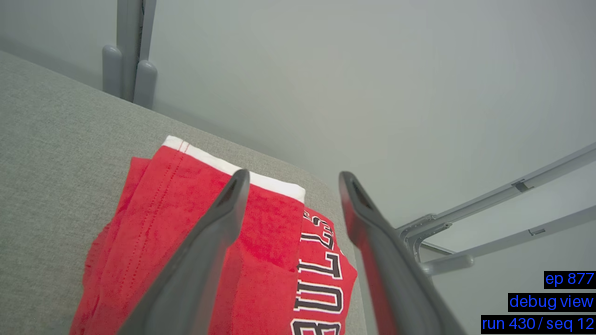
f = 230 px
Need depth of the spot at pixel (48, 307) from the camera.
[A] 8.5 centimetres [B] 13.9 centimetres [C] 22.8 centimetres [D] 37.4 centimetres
B
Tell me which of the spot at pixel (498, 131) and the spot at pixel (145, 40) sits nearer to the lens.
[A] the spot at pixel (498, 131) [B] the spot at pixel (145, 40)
B
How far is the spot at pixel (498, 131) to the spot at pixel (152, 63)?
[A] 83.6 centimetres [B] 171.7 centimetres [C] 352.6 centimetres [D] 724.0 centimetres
A
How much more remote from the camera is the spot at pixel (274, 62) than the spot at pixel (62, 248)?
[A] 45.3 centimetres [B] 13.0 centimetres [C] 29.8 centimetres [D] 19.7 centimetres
C
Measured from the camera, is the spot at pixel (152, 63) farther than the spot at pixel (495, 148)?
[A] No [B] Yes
A
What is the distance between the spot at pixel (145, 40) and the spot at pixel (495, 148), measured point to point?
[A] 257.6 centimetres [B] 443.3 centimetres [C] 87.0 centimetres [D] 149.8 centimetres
C
